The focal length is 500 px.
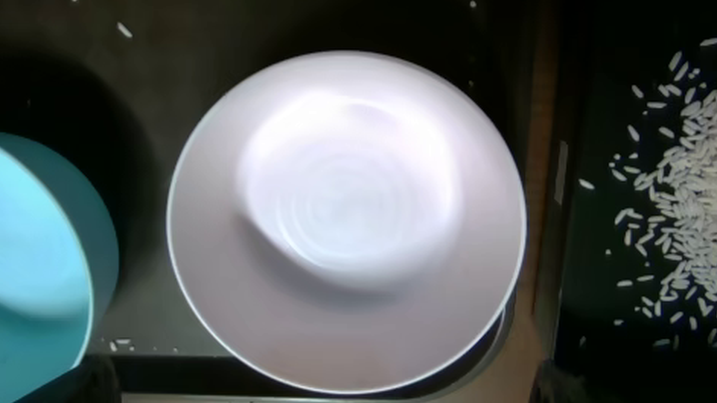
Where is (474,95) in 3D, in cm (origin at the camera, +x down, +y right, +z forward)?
(-4.1, 4.5, 19.8)

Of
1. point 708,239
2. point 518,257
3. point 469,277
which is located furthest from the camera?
point 708,239

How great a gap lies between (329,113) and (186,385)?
0.473ft

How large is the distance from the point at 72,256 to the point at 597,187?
0.749ft

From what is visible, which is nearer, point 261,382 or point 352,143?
point 352,143

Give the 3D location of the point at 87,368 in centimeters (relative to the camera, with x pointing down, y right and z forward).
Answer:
(2.9, -4.7, 8.2)

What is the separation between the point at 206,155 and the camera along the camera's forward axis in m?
0.168

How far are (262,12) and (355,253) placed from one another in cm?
10.4

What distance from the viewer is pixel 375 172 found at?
20.4cm

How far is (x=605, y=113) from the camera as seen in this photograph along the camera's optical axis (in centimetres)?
20.0

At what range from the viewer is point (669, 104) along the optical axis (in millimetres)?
199

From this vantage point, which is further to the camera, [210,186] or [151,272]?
[151,272]

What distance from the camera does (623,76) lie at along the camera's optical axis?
7.76 inches

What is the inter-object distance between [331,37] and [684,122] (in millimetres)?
140

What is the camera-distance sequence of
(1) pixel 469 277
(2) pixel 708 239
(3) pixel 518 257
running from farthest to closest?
(2) pixel 708 239, (1) pixel 469 277, (3) pixel 518 257

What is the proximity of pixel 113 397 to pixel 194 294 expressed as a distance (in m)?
0.080

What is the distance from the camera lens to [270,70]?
150mm

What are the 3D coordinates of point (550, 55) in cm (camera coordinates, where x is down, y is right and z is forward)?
(-5.5, 7.2, 19.5)

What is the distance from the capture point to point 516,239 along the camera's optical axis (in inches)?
6.48

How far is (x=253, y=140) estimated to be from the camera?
0.632 ft

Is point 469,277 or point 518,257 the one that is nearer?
point 518,257

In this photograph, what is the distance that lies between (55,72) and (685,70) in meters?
0.248

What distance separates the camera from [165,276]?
0.218 m
